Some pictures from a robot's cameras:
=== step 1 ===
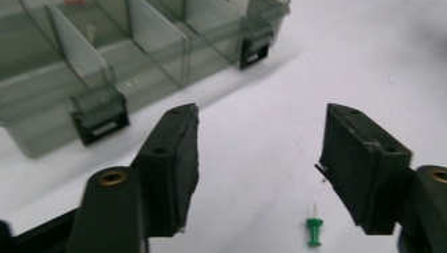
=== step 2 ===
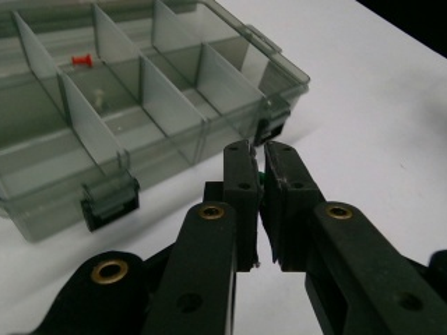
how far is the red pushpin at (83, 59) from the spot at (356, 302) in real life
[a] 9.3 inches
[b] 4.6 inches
a
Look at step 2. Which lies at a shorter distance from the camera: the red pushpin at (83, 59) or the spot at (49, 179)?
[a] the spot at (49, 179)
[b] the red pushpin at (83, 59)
a
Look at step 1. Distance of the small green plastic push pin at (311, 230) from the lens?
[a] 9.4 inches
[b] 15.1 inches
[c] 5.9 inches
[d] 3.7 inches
c
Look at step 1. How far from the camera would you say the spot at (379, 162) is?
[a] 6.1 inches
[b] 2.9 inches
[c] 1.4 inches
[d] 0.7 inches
b
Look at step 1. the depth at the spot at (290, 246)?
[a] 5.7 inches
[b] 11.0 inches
a
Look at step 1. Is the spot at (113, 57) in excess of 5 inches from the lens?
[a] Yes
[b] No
a
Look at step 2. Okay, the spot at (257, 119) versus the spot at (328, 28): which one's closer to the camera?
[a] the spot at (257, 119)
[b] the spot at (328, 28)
a
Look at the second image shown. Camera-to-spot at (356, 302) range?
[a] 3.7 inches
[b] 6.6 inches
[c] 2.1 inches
c
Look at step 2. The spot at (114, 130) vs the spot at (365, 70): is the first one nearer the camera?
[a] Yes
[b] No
a
